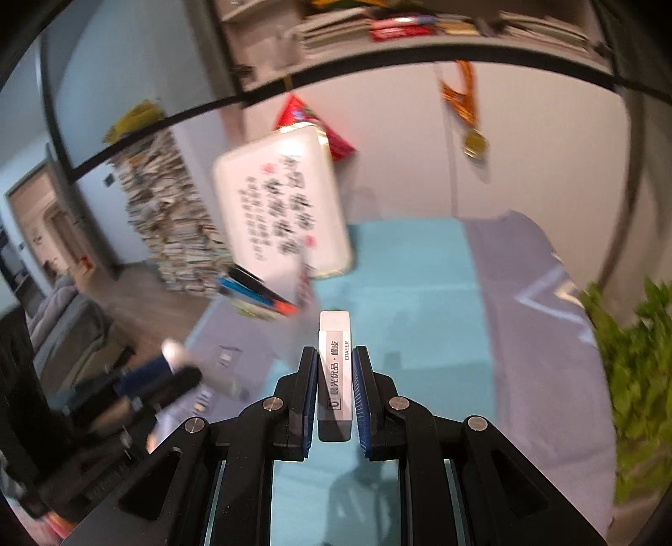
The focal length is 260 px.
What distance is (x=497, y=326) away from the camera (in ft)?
0.84

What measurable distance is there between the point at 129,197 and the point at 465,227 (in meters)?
1.58

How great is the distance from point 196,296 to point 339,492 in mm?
1556

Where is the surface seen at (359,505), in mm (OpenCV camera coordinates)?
(22, 186, 162)

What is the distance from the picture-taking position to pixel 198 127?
1.877ft

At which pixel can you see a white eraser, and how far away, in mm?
[334, 370], 114 mm

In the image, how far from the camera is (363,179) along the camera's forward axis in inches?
24.62

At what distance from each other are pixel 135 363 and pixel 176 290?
24.19 inches

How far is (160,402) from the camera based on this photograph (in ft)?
0.38

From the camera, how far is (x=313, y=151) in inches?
13.84

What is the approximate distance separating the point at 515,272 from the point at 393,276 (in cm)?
18.4

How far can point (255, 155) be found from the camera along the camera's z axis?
0.36 m

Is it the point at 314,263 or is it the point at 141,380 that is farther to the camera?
the point at 314,263

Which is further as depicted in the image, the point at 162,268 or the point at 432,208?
the point at 162,268

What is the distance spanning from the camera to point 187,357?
14.6 cm

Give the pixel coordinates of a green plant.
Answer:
(630,361)

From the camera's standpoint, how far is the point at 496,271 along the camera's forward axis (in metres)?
0.32

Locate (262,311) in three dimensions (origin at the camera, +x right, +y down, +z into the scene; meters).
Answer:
(-0.069, 0.023, 0.241)

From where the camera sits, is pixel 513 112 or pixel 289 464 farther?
pixel 513 112
